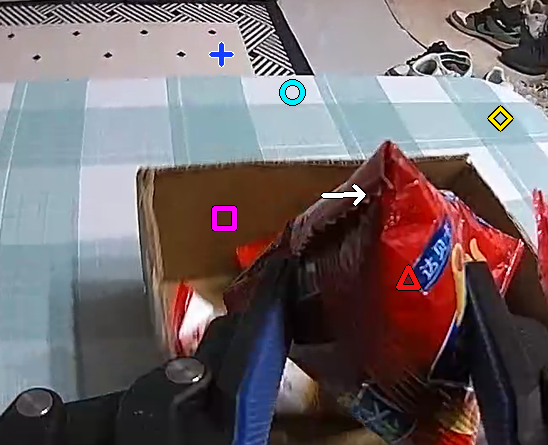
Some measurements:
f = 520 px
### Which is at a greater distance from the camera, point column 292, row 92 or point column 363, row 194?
Of point column 292, row 92 and point column 363, row 194, the one farther from the camera is point column 292, row 92.

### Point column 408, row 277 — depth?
Relative to the camera, point column 408, row 277 sits at a depth of 9.5cm.

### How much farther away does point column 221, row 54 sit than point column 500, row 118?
In this image, point column 221, row 54 is behind point column 500, row 118 by roughly 79.9cm.

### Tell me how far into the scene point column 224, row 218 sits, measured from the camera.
The camera's distance to point column 224, row 218 comes out to 29.2cm.

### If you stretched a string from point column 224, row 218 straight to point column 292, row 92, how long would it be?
Point column 224, row 218 and point column 292, row 92 sit about 24.1cm from each other.

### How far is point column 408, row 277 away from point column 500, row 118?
The segment joining point column 408, row 277 and point column 500, row 118 has a length of 49.8cm.

